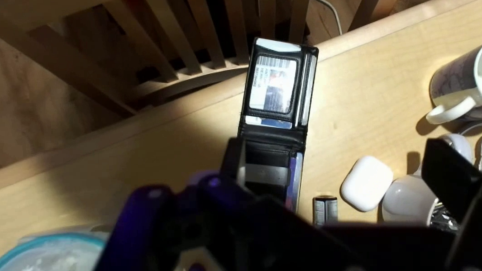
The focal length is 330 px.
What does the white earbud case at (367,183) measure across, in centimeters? Approximately 4.7 centimeters
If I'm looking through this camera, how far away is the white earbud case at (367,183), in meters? Approximately 0.387 meters
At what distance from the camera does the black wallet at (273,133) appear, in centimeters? Approximately 38.6 centimeters
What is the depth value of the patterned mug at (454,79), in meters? Approximately 0.365 meters
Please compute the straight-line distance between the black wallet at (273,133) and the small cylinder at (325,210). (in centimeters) Approximately 10.4 centimeters
